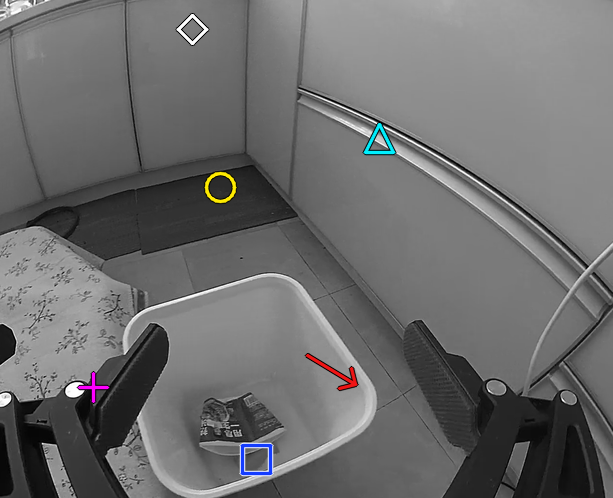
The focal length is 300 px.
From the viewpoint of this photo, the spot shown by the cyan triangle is 47 cm away.
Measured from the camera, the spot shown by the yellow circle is 103 cm away.
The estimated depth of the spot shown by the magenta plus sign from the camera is 6 cm.
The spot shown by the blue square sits 40 cm from the camera.
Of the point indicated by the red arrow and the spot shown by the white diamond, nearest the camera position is the point indicated by the red arrow.
